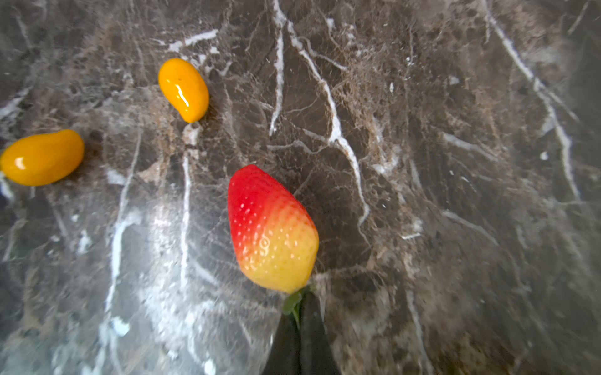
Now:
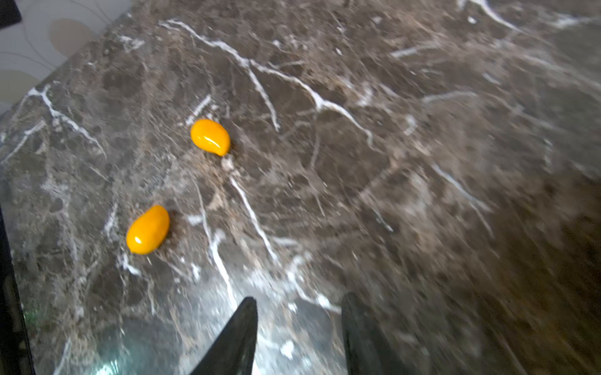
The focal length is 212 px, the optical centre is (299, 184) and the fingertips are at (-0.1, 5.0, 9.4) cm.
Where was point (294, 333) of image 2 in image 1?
out of view
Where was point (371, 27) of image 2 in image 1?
[442, 85]
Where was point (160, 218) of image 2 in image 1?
[67, 153]
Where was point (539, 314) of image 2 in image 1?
out of view
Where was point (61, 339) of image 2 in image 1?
out of view
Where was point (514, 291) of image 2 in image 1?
out of view
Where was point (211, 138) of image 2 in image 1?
[183, 92]
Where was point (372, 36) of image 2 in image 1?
[436, 95]
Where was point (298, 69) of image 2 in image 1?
[335, 75]
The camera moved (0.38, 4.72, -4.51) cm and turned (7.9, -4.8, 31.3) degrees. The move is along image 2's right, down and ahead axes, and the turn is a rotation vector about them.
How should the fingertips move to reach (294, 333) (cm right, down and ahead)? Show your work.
Same point in image 1: out of view, so can't triangulate
Estimated depth ≈ 15.2 cm
Right of the camera ≈ -0.4 cm
Down from the camera ≈ 10.0 cm
From the fingertips = (right, down, depth) - fingertips = (-0.4, 10.0, 15.2) - (-0.1, 5.0, 9.4) = (-0.3, 5.0, 5.8) cm
Is that point where the fingertips would close? no
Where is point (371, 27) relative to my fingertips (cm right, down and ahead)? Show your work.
Same point in image 1: (442, 85)
Lens distortion: small, but non-square pixels can throw off triangulation
Estimated depth ≈ 21.3 cm
Right of the camera ≈ 7.2 cm
Down from the camera ≈ -14.9 cm
From the fingertips = (right, down, depth) - fingertips = (7.2, -14.9, 21.3) - (-0.1, 5.0, 9.4) = (7.3, -19.9, 11.9) cm
Is that point where the fingertips would close? no
